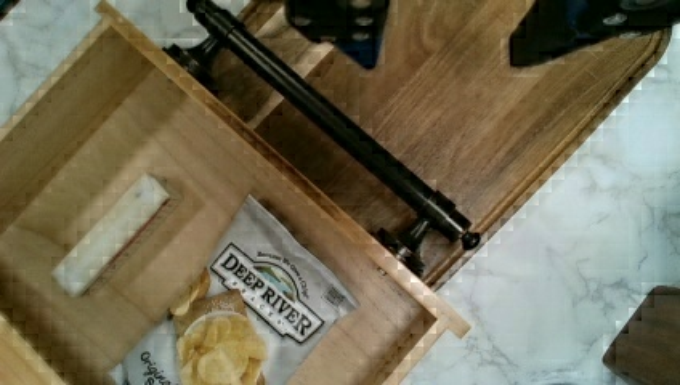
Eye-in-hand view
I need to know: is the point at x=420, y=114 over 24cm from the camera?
Yes.
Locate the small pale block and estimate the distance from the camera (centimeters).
x=113, y=236, 41.5cm
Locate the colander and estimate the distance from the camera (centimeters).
I can't answer that: there isn't a colander in the photo.
